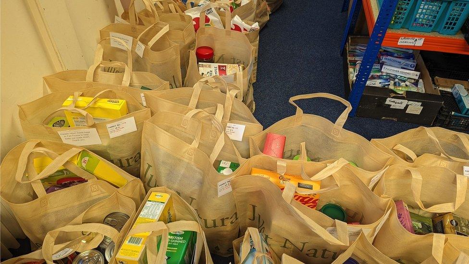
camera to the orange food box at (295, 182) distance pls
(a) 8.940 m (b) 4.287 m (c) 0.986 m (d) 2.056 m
c
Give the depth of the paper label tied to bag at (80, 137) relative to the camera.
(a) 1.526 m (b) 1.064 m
b
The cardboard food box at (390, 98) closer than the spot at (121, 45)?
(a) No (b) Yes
a
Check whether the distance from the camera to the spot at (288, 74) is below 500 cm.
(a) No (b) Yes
b
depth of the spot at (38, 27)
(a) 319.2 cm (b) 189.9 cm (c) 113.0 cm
c
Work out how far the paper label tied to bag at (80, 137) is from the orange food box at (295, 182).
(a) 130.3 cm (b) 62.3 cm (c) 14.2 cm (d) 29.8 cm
b
